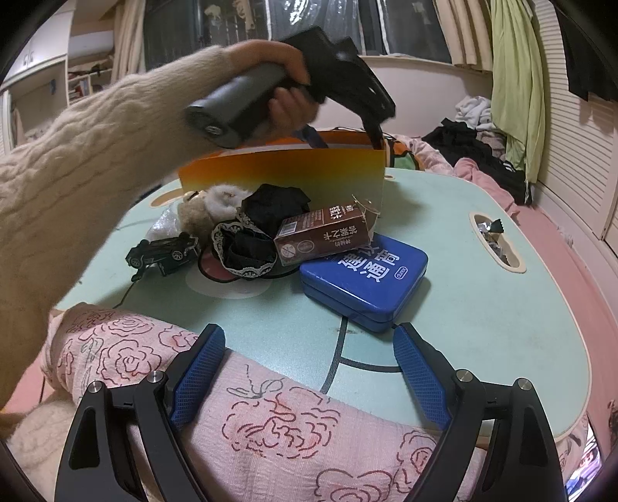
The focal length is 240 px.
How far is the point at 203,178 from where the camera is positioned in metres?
0.248

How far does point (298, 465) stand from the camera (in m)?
0.055

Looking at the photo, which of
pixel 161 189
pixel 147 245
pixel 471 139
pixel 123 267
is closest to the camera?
pixel 147 245

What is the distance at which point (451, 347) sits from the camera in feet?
0.366

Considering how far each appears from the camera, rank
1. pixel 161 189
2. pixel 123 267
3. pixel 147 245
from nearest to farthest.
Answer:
pixel 147 245 → pixel 123 267 → pixel 161 189

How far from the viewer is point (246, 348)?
4.95 inches

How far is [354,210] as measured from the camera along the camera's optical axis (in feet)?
0.482

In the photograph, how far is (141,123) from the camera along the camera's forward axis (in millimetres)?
96

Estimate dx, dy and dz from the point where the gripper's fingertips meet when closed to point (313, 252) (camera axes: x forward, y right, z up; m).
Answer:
(0.019, 0.002, 0.043)

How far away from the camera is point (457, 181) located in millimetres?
308

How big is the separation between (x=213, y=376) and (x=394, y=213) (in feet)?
0.723

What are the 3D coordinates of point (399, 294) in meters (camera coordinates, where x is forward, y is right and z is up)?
(0.123, 0.049, -0.017)

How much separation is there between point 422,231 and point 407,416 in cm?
16.7

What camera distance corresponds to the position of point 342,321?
5.35 inches

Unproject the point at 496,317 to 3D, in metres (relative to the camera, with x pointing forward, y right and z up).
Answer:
(0.120, 0.125, -0.037)

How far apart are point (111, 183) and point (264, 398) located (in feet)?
0.469

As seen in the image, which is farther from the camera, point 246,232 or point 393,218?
point 393,218

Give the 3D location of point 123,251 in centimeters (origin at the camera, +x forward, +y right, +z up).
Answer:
(22.5, -22.4, 1.3)

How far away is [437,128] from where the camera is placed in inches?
38.78

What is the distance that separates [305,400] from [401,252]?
0.110 meters

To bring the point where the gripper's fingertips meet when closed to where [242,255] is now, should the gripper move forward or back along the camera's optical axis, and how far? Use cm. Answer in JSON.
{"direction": "forward", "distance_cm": 3.3}

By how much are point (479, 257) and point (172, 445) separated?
0.754ft

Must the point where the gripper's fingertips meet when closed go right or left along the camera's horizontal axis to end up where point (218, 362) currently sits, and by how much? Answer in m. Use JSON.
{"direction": "left", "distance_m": 0.042}

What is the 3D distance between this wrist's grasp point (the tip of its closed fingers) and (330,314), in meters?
0.018

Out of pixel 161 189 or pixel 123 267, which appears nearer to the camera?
pixel 123 267

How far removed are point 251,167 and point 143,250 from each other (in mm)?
131

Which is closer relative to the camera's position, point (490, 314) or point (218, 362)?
point (218, 362)
